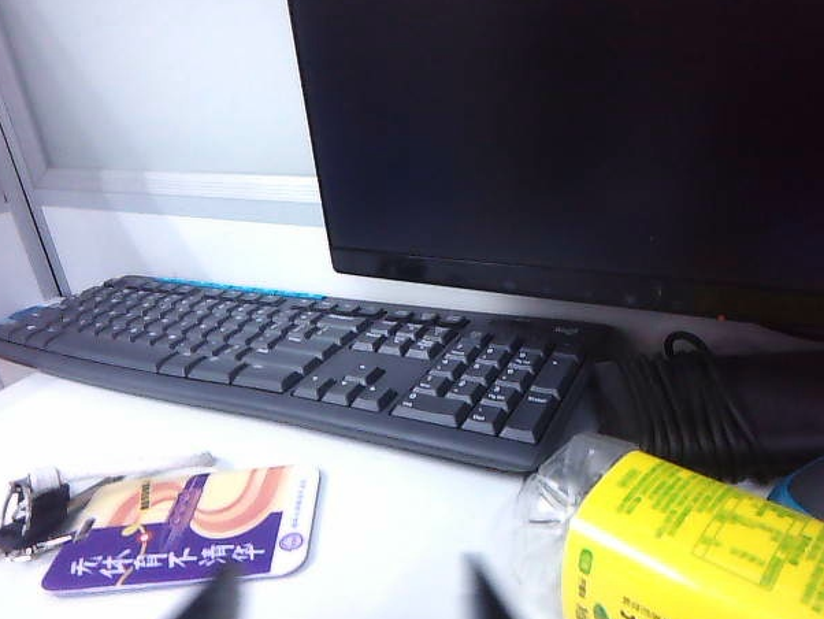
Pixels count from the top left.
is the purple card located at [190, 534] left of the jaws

yes

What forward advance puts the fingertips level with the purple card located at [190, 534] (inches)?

The purple card located at [190, 534]: 5.1 in.

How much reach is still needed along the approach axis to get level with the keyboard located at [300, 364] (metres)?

About 0.248 m.

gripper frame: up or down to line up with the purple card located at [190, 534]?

Move down.

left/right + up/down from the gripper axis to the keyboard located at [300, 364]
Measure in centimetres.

Move 6.8 cm left and 14.2 cm down.

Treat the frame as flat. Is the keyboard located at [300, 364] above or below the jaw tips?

In the frame, the keyboard located at [300, 364] is above the jaw tips.

